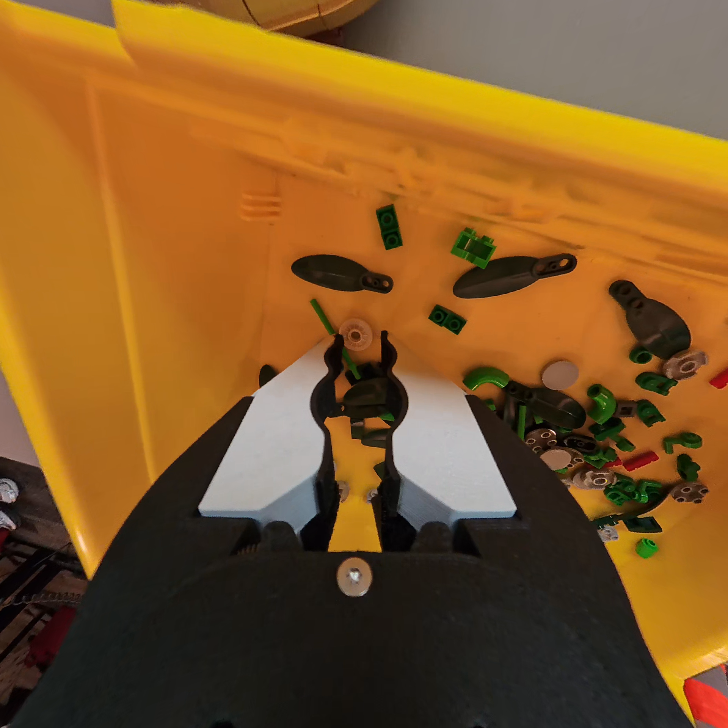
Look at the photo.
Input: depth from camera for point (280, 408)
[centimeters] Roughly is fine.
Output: about 9cm
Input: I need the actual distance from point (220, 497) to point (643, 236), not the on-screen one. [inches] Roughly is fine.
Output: about 4in
